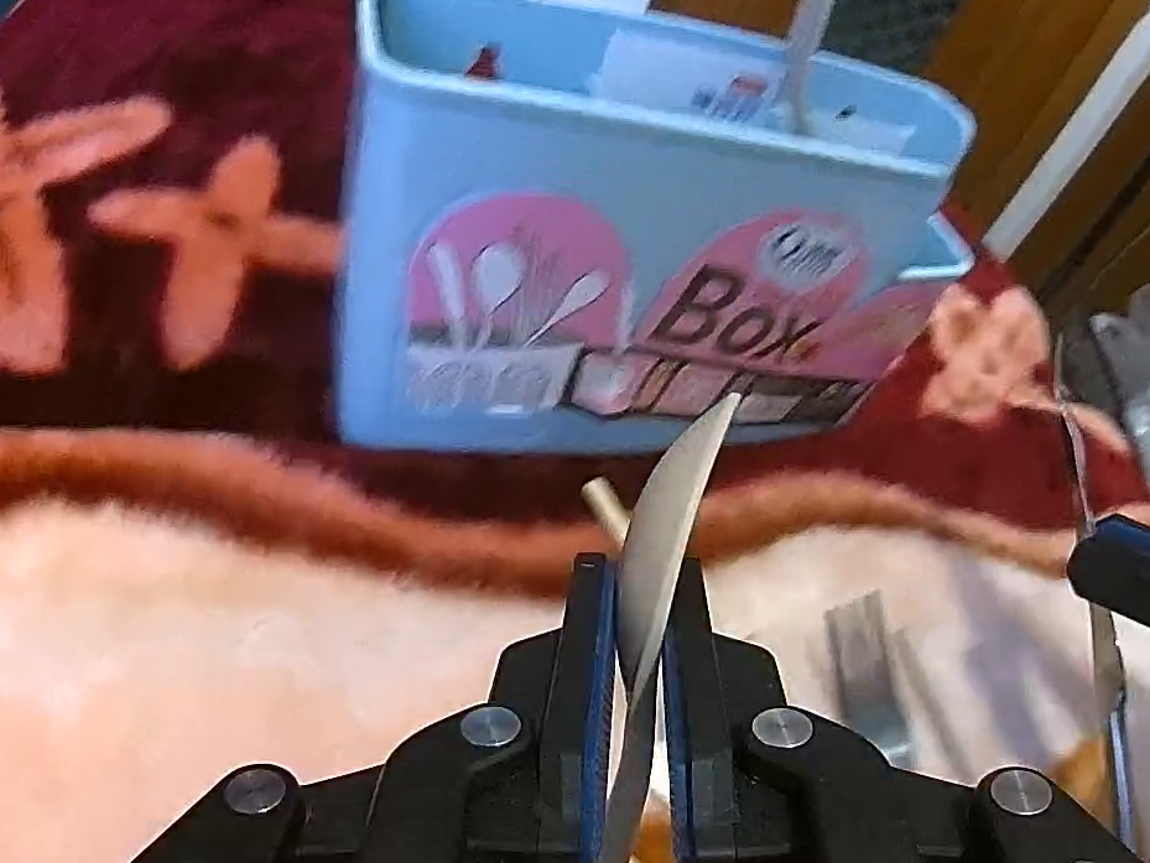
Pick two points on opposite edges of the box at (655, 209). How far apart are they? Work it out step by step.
True span ~ 12.7 cm
Edge pixels: (642, 453), (667, 17)
Apparent span = sqrt((667 - 642)**2 + (453 - 17)**2) = 437 px
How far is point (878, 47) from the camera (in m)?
1.336
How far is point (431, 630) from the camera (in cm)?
16.9
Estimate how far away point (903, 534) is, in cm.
24.7
